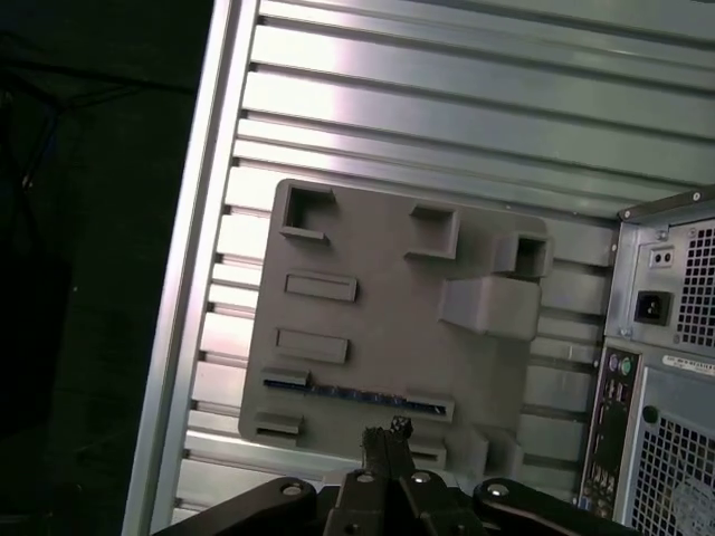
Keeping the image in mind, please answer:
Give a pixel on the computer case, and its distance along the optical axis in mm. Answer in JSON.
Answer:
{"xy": [670, 370], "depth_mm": 270}

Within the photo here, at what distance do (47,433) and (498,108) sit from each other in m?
1.358

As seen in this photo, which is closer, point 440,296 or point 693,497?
point 693,497

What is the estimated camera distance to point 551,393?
35.2 centimetres

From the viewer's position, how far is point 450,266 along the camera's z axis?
13.75 inches

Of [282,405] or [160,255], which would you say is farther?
[160,255]

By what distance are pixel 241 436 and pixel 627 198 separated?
0.364 meters

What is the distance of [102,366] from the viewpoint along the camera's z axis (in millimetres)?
1165

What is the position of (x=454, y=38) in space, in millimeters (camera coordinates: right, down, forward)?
(79, -192, 360)

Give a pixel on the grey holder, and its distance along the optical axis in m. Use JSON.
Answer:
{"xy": [380, 269], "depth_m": 0.348}

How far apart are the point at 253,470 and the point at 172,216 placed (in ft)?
3.172

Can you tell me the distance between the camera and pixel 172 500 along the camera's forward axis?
0.350 m

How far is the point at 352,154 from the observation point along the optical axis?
0.358 metres

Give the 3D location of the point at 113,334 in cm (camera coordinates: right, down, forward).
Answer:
(-64.9, 16.4, 116.7)

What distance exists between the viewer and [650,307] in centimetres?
31.7

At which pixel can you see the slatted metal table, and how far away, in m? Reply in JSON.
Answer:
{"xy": [447, 124], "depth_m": 0.358}

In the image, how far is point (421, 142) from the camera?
1.175ft

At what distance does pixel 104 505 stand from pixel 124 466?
115mm

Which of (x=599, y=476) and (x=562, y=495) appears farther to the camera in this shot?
(x=562, y=495)

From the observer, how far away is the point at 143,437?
13.85 inches
